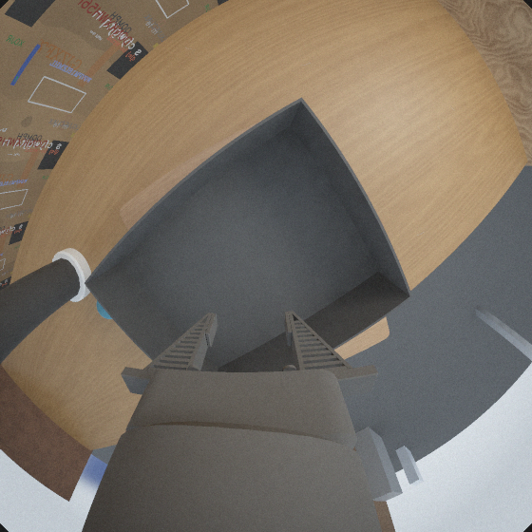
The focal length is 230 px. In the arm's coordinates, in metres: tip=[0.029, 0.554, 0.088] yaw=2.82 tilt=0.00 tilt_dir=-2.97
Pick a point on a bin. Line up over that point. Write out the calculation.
Bin: at (256, 251)
Going straight down, the gripper lands at: (256, 249)
Error right in the picture ≈ -0.001 m
Error up in the picture ≈ -0.003 m
Picture right, in the arm's axes = (cos(yaw), sin(yaw)) = (cos(2.82), sin(2.82)) = (-0.949, 0.316)
Picture up, in the arm's axes = (-sin(yaw), cos(yaw)) = (-0.316, -0.949)
Move = error right · picture right + error up · picture up = -0.001 · (-0.949, 0.316) + (-0.003) · (-0.316, -0.949) = (0.002, 0.003) m
Goal = tip + move = (0.029, 0.554) + (0.002, 0.003) = (0.031, 0.557) m
Distance to move = √(0.002² + 0.003²) = 0.004 m
Lined up before moving (within 0.02 m)? 0.004 < 0.02, so yes
